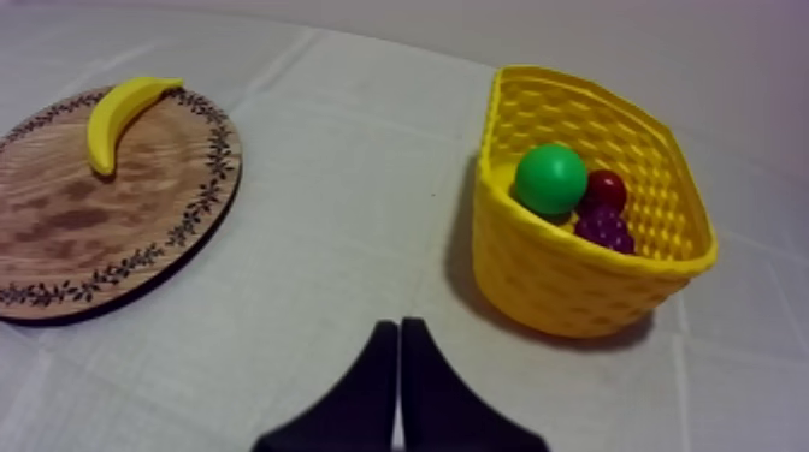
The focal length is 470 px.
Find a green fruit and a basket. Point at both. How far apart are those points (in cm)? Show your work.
Green fruit: at (551, 171), depth ≈ 37.6 cm
Basket: at (574, 289), depth ≈ 27.1 cm
Difference across the image ≈ 8.6 cm
Depth difference = 37.6 − 27.1 = 10.5 cm
Distance = √(difference across the image² + depth difference²) = √(8.6² + 10.5²) = 13.6 cm
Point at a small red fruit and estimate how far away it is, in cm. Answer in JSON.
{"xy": [604, 194], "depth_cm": 39.6}
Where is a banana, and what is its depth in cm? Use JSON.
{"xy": [136, 93], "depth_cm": 39.2}
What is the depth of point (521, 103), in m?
0.406
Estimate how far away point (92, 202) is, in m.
0.326
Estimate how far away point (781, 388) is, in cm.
31.8
